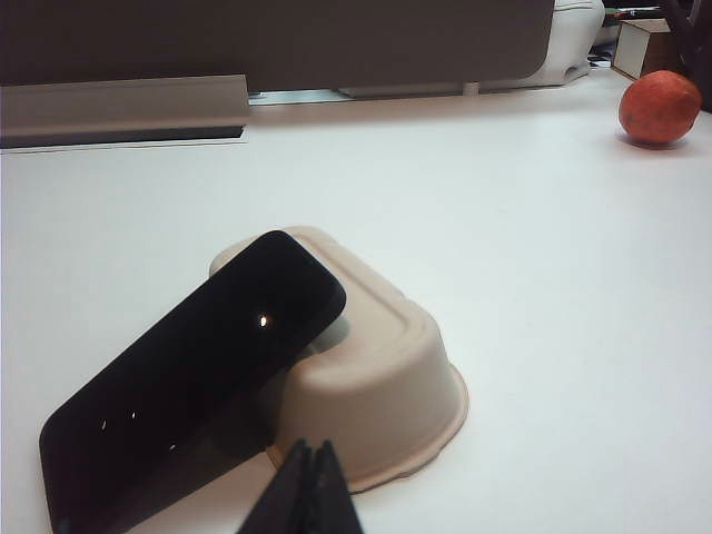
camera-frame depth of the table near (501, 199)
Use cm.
47.7cm.

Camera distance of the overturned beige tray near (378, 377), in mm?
228mm.

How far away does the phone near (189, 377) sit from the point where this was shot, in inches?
9.2in.

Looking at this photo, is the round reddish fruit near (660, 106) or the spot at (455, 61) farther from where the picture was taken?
The spot at (455, 61).

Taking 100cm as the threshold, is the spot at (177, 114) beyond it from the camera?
No.

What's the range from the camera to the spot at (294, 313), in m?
0.241m.

